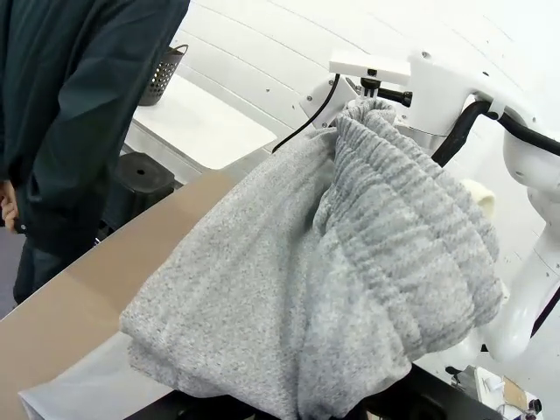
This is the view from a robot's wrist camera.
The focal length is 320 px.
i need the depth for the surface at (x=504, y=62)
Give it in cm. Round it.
119 cm.
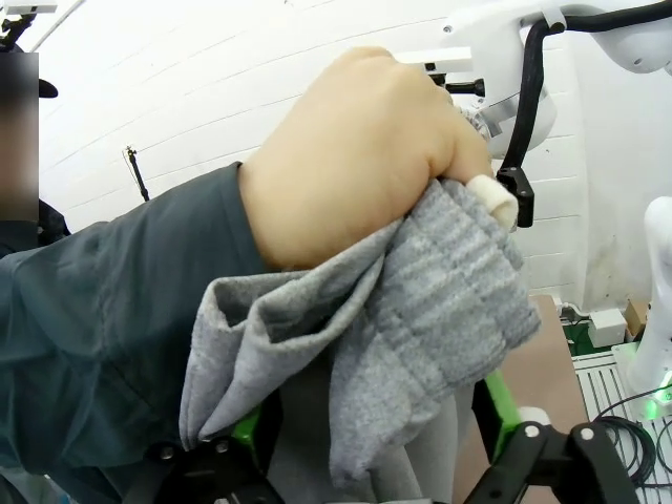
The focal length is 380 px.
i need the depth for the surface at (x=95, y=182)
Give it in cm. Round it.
215 cm.
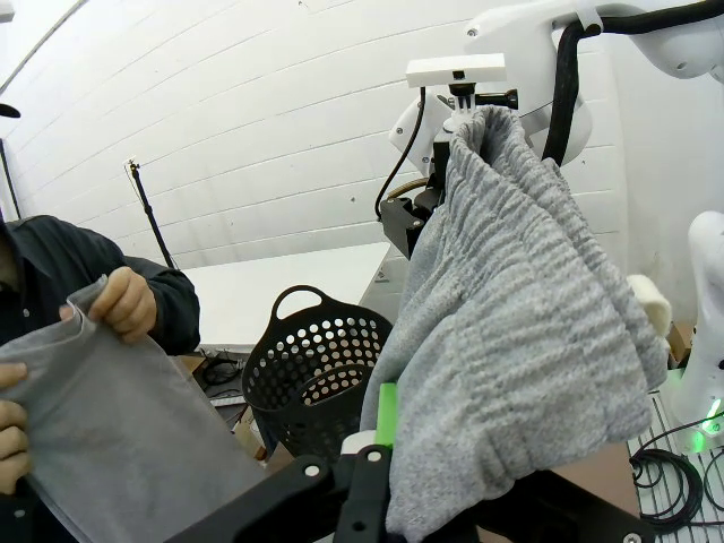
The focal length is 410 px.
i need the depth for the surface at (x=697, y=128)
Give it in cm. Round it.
116 cm.
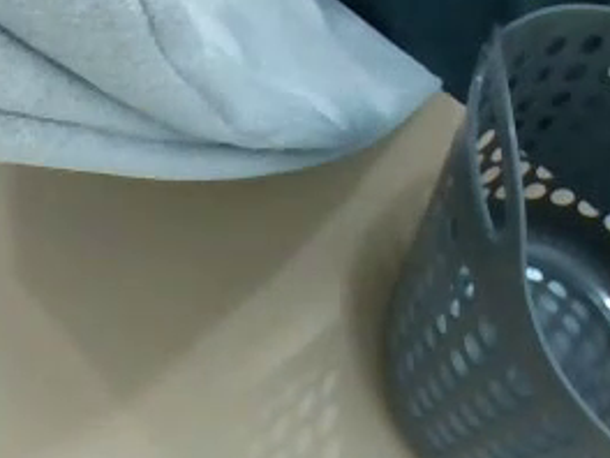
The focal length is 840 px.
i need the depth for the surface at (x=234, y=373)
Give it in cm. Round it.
46 cm.
